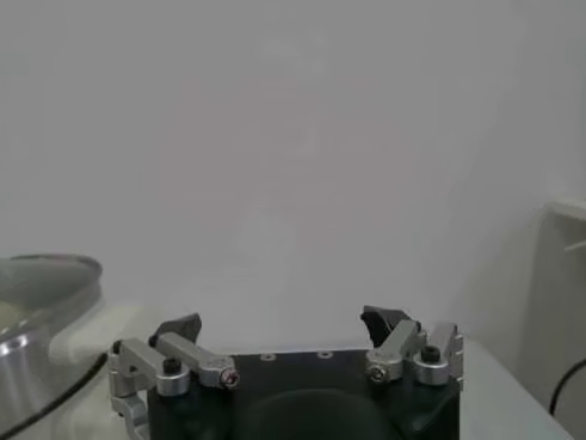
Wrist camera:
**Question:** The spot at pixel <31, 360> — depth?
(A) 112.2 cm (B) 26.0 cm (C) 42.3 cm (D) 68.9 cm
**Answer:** B

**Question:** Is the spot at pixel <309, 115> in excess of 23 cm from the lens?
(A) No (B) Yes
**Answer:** B

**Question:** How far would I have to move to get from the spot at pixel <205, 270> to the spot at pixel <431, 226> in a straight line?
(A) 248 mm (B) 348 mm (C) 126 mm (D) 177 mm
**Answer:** B

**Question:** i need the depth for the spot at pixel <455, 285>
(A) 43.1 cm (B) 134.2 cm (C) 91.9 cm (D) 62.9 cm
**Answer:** D

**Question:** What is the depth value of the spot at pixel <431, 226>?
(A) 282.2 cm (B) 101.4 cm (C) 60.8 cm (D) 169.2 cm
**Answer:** C

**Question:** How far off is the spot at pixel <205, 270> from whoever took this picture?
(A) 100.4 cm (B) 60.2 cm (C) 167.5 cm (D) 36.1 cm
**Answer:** B

